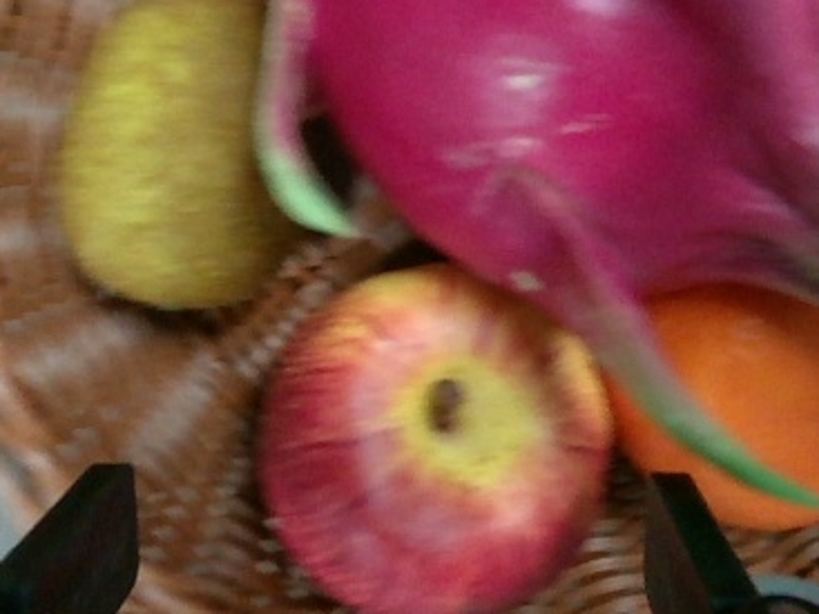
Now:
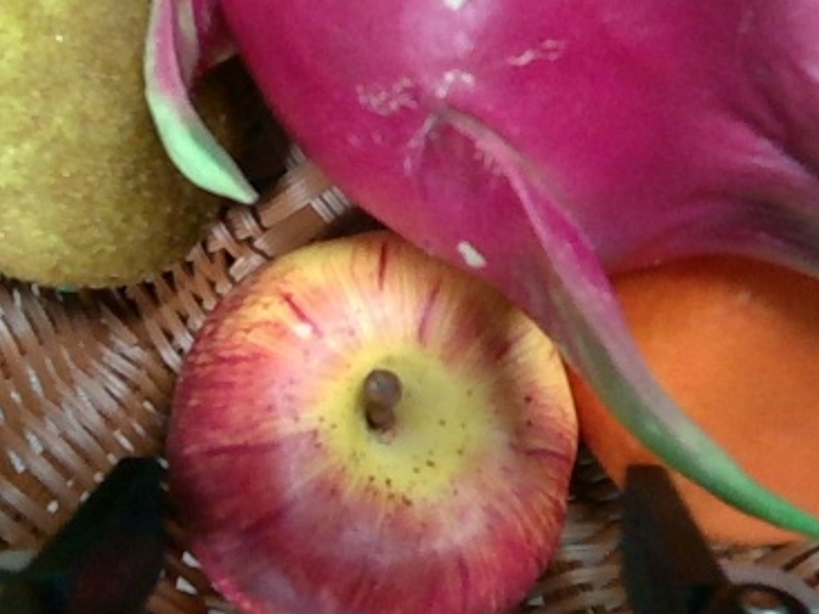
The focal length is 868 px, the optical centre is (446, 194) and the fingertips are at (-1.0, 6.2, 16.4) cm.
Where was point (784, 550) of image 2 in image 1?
[790, 539]
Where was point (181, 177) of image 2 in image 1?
[279, 216]
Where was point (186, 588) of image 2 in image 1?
[266, 568]
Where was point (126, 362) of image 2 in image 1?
[208, 374]
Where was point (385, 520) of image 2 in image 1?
[453, 504]
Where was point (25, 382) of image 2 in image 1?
[135, 388]
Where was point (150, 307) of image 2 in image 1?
[228, 326]
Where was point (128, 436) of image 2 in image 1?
[212, 437]
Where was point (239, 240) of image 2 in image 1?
[308, 268]
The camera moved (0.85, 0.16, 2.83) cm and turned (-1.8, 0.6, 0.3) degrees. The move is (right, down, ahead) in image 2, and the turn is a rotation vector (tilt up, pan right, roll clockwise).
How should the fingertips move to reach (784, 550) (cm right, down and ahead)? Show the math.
In image 1: (790, 539)
Lens distortion: small
With the camera's turn undone = (790, 539) rotated by (1.8, -0.6, -0.3) degrees = (777, 505)
Disparity in y = 505 - 550 = -45 px
Pixels from centre = 505 - 194 = 311 px
Depth = (focal length · move down - pixels from centre · move ahead) / disparity = (868 · 0.16 - 311 · 2.83) / (-45) = (138.88 - 880.13) / (-45) = -741.25 / (-45) = 16.5 cm
Right of the camera = (x - centre x) · depth / focal length = (784 - 446) · 16.5 / 868 = 6.4 cm
Down from the camera = (y - centre y) · depth / focal length = (550 - 194) · 16.5 / 868 = 6.8 cm
From the fingertips = (right, down, depth) - fingertips = (6.4, 6.8, 16.5) - (-1.0, 6.2, 16.4) = (7.4, 0.6, 0.1) cm
Between the fingers? no
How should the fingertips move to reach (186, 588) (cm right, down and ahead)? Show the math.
In image 1: (266, 568)
Lens distortion: small
With the camera's turn undone = (266, 568) rotated by (1.8, -0.6, -0.3) degrees = (261, 538)
Disparity in x = 261 - 186 = 75 px
Pixels from centre = 261 - 446 = -185 px
Depth = (focal length · move right - pixels from centre · move ahead) / disparity = (868 · 0.85 - (-185) · 2.83) / 75 = (737.8 - (-523.55)) / 75 = 1261.35 / 75 = 16.8 cm
Right of the camera = (x - centre x) · depth / focal length = (186 - 446) · 16.8 / 868 = -5.0 cm
Down from the camera = (y - centre y) · depth / focal length = (588 - 194) · 16.8 / 868 = 7.6 cm
From the fingertips = (right, down, depth) - fingertips = (-5.0, 7.6, 16.8) - (-1.0, 6.2, 16.4) = (-4.0, 1.4, 0.4) cm
Between the fingers? maybe
